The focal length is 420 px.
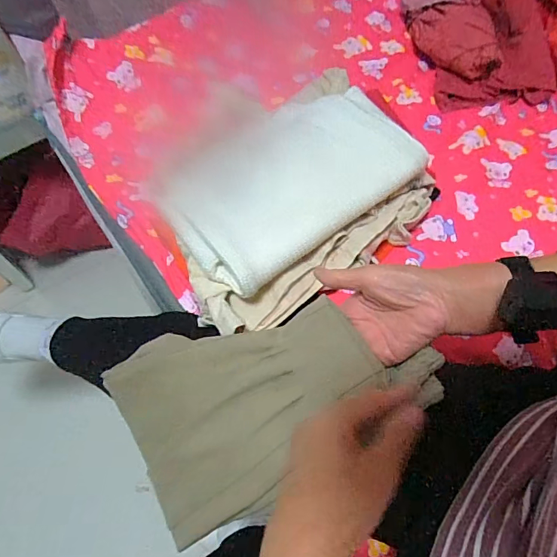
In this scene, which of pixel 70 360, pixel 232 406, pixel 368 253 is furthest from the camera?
pixel 70 360

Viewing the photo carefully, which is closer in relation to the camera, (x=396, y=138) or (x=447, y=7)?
(x=396, y=138)

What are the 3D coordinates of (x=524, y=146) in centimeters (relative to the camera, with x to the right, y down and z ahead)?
(39.6, -20.9, 65.3)

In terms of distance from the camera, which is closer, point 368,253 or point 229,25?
point 368,253

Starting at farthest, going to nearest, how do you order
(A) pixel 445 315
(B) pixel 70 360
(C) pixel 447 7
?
(C) pixel 447 7 > (B) pixel 70 360 > (A) pixel 445 315

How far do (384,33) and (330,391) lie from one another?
28.33 inches

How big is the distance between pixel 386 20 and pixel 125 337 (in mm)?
737

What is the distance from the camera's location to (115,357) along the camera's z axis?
62.3 centimetres

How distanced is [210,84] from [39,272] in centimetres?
72.7

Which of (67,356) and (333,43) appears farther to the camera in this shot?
(333,43)

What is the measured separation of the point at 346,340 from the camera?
1.252ft

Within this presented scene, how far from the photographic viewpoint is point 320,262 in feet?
1.761

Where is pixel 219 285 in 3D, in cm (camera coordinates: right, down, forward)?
(-7.0, 1.1, 52.7)

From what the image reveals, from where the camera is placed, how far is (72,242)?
3.833 feet

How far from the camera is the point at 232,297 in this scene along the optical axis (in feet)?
1.750

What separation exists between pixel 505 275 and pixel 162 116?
593 millimetres

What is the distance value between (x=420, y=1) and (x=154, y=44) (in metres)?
0.474

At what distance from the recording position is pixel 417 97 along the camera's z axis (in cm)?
71.1

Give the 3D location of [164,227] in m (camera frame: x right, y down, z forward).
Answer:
(-0.163, -0.070, 0.643)

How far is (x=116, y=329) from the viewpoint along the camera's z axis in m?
0.635

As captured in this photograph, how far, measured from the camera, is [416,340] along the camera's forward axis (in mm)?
367

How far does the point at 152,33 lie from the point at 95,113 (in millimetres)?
191

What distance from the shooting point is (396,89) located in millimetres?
724
